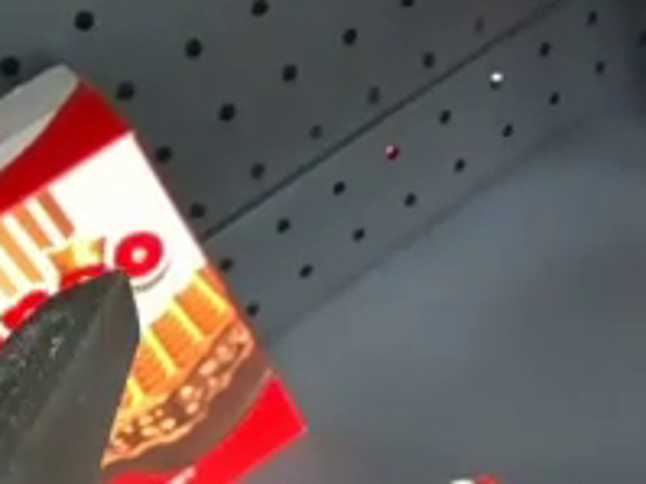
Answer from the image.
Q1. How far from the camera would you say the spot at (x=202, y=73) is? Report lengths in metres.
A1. 0.349

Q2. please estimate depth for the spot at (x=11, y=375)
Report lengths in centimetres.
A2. 10.8

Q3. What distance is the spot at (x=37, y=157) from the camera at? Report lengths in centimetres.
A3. 28.5

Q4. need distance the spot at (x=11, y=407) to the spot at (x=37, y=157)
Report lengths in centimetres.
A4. 19.0

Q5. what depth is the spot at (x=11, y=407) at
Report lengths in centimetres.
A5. 10.3

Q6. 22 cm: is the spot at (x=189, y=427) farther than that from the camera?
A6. yes

